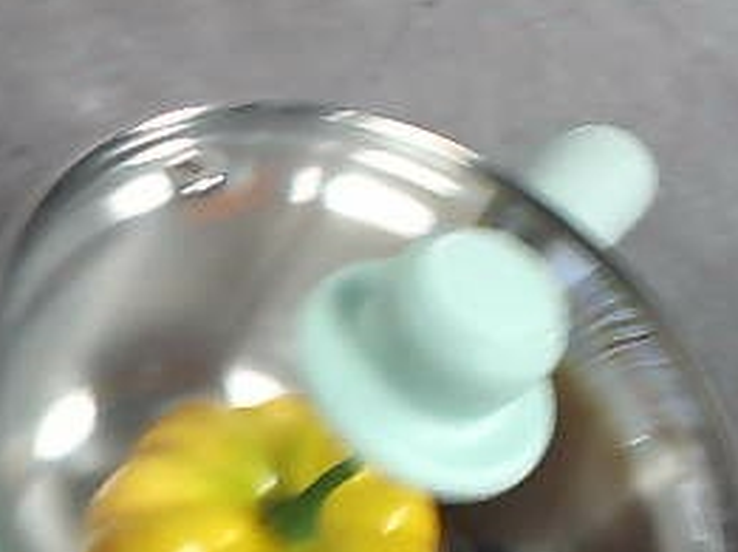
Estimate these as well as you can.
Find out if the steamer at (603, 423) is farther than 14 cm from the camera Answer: yep
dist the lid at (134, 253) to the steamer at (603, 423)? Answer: ~11.2 cm
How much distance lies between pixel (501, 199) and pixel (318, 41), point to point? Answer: ~25.8 cm
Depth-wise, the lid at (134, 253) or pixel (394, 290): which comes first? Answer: pixel (394, 290)
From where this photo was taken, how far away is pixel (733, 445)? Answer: ~28.0 cm
